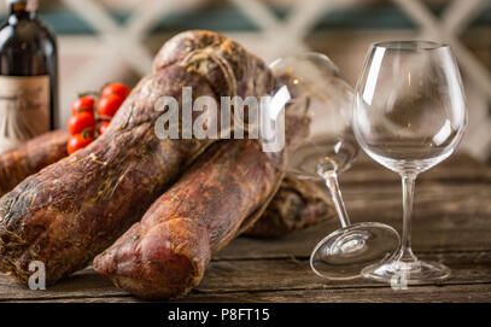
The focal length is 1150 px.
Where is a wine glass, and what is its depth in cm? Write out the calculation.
Location: (409, 130)
Opposite edges: (407, 282), (409, 41)
Span in the image = sqrt((409 - 407)^2 + (282 - 41)^2) = 241 px
Actual span: about 20.1 cm
Distance = focal length * actual span / span in the image = 1150 * 20.1 / 241 = 95.9 cm
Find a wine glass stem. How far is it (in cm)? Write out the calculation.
Location: (407, 220)
Opposite edges: (407, 262), (409, 174)
Span in the image = sqrt((409 - 407)^2 + (262 - 174)^2) = 88 px
Actual span: about 7.8 cm
Distance = focal length * actual span / span in the image = 1150 * 7.8 / 88 = 101.9 cm
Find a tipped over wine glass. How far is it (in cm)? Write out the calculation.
Location: (326, 157)
Opposite edges: (297, 56), (357, 275)
Span in the image = sqrt((357 - 297)^2 + (275 - 56)^2) = 227 px
Actual span: about 20.8 cm
Distance = focal length * actual span / span in the image = 1150 * 20.8 / 227 = 105.4 cm
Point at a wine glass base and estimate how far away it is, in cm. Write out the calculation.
Location: (407, 273)
Opposite edges: (362, 273), (450, 272)
Span in the image = sqrt((450 - 362)^2 + (273 - 272)^2) = 88 px
Actual span: about 7.7 cm
Distance = focal length * actual span / span in the image = 1150 * 7.7 / 88 = 100.6 cm
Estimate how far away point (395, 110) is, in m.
0.96
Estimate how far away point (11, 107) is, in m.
1.20
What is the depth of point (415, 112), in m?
0.95
